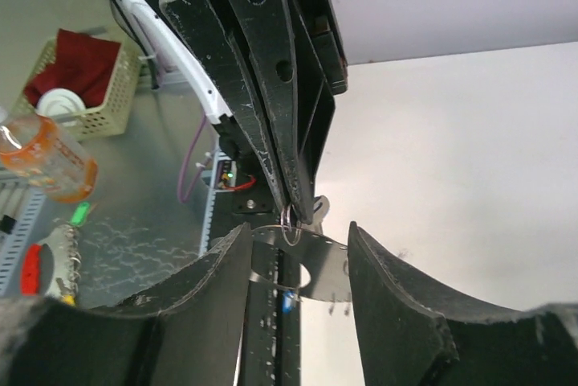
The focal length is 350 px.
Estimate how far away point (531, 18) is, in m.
0.719
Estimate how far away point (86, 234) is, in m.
0.604
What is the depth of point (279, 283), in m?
0.521
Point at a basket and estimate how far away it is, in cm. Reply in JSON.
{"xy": [97, 122], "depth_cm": 68.6}
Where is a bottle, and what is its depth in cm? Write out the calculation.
Pixel: (40, 152)
Endpoints: (18, 175), (54, 122)
Size in the image = sqrt((54 - 18)^2 + (175 - 122)^2) = 64 px
True size: about 10.1 cm
Depth = focal length * true size / size in the image = 350 * 10.1 / 64 = 55.2 cm
